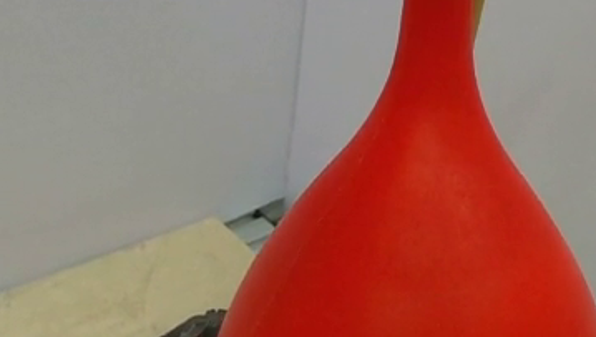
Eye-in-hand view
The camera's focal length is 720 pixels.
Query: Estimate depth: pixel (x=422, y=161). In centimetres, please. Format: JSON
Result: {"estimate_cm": 10.0}
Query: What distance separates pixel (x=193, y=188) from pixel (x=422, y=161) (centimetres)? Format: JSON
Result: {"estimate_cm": 44.6}
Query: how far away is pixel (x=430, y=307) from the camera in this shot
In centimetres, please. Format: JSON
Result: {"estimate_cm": 9.3}
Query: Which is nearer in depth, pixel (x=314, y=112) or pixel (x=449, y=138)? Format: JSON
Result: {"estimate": "pixel (x=449, y=138)"}
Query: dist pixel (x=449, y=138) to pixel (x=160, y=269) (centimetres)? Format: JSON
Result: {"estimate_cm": 42.4}
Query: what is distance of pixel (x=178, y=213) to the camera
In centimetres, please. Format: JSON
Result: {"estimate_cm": 53.9}
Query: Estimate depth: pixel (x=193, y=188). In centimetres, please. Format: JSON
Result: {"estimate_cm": 53.7}
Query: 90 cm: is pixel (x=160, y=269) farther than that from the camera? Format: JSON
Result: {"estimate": false}
